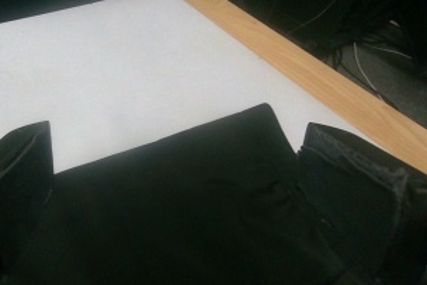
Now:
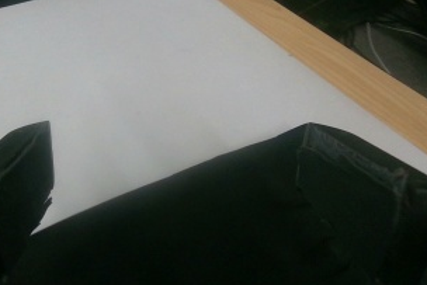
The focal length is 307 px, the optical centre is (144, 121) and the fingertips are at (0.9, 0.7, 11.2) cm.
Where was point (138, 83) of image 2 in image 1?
[135, 77]
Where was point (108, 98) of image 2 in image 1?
[112, 88]
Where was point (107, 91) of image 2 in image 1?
[111, 83]
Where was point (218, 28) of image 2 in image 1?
[201, 36]
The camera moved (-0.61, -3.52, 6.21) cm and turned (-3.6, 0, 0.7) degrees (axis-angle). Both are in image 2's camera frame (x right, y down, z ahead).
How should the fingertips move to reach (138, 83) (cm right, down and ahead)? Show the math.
Match in image 1: (135, 77)
Lens distortion: small
Corrected for the turn = (135, 77) rotated by (3.6, 0, -0.7) degrees = (134, 57)
Parallax in y = 57 − 83 = -26 px
Pixels from centre = 57 − 121 = -64 px
Depth = (focal length × move down − pixels from centre × move ahead) ÷ parallax = (307 × (-3.52) − (-64) × 6.21) ÷ (-26) = (-1080.64 − (-397.44)) ÷ (-26) = -683.2 ÷ (-26) = 26.3 cm
Right of the camera = (x − centre x) × depth ÷ focal length = (138 − 144) × 26.3 ÷ 307 = -0.5 cm
Down from the camera = (y − centre y) × depth ÷ focal length = (83 − 121) × 26.3 ÷ 307 = -3.3 cm
From the fingertips = (right, down, depth) − fingertips = (-0.5, -3.3, 26.3) − (0.9, 0.7, 11.2) = (-1.4, -4.0, 15.1) cm
Would the fingertips close on that exact spot? no
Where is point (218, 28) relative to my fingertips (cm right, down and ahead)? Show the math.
Match in image 1: (201, 36)
Lens distortion: small
Corrected for the turn = (201, 36) rotated by (3.6, 0, -0.7) degrees = (201, 14)
Parallax in x = 201 − 218 = -17 px
Pixels from centre = 201 − 144 = 57 px
Depth = (focal length × move right − pixels from centre × move ahead) ÷ parallax = (307 × (-0.61) − 57 × 6.21) ÷ (-17) = (-187.27 − 353.97) ÷ (-17) = -541.24 ÷ (-17) = 31.8 cm
Right of the camera = (x − centre x) × depth ÷ focal length = (218 − 144) × 31.8 ÷ 307 = 7.7 cm
Down from the camera = (y − centre y) × depth ÷ focal length = (28 − 121) × 31.8 ÷ 307 = -9.6 cm
From the fingertips = (right, down, depth) − fingertips = (7.7, -9.6, 31.8) − (0.9, 0.7, 11.2) = (6.8, -10.3, 20.6) cm
Would the fingertips close on that exact spot? no
